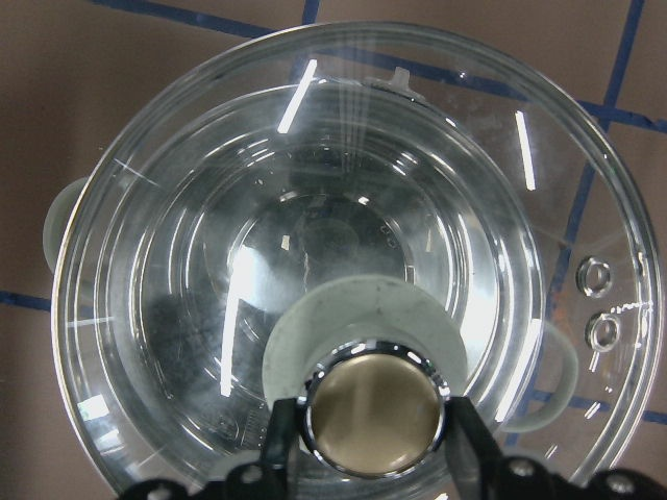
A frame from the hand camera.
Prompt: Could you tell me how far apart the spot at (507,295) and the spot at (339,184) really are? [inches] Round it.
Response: My estimate is 4 in.

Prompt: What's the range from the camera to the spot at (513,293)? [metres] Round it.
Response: About 0.26 m from the camera.

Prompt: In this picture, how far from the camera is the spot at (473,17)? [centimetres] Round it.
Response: It's roughly 36 cm from the lens.

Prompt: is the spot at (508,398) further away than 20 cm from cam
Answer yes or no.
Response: Yes.

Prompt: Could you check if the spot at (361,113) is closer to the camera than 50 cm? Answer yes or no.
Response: Yes.

